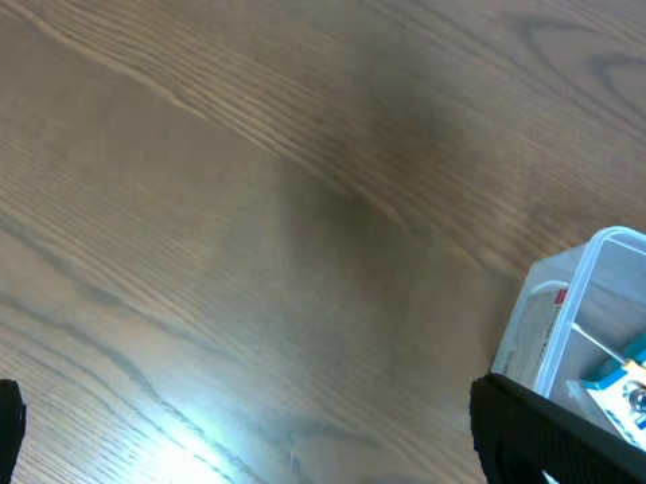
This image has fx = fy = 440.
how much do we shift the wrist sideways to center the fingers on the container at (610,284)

right by 0.316 m

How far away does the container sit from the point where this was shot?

0.392 m

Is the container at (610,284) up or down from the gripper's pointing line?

down

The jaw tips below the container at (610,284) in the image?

yes

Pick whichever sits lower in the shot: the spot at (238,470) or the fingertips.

the spot at (238,470)

